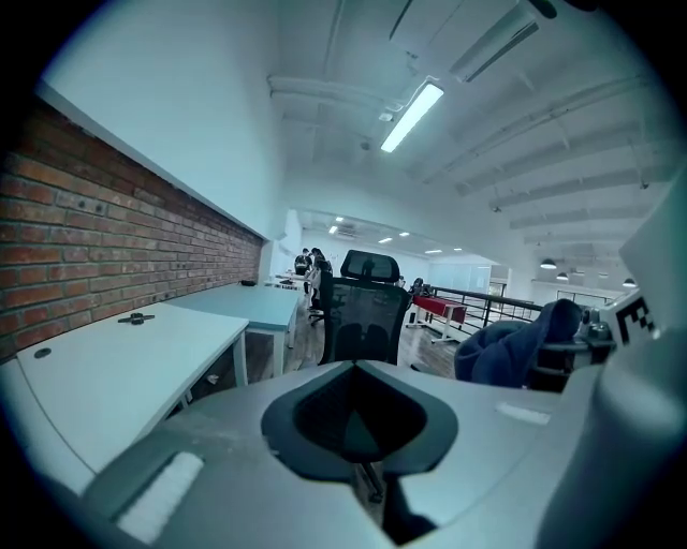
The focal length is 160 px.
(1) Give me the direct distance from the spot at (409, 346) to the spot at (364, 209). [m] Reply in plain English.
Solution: A straight line from the spot at (409, 346) to the spot at (364, 209) would be 2.56 m long.
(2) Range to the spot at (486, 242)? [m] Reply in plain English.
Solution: The depth of the spot at (486, 242) is 3.52 m.
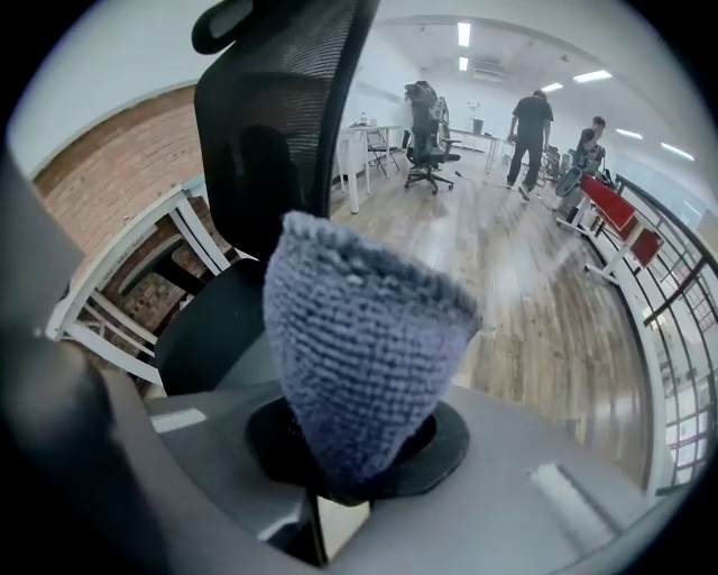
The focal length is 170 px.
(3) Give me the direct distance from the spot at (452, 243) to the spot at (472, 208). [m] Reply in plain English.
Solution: A straight line from the spot at (452, 243) to the spot at (472, 208) would be 0.79 m long.
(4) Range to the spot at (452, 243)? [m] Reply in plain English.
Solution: The depth of the spot at (452, 243) is 1.22 m.
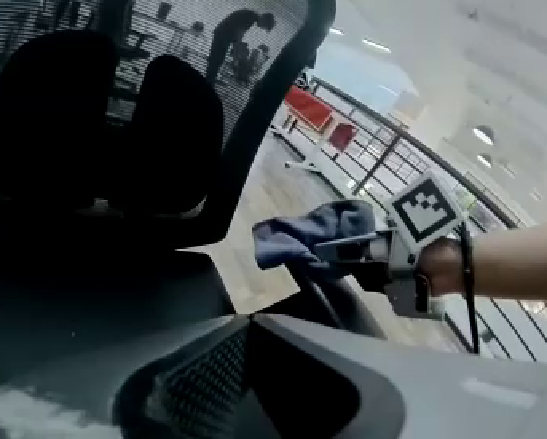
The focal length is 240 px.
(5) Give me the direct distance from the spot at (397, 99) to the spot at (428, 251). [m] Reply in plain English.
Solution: A straight line from the spot at (397, 99) to the spot at (428, 251) would be 4.69 m long.
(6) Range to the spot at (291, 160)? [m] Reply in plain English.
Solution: The depth of the spot at (291, 160) is 2.86 m.
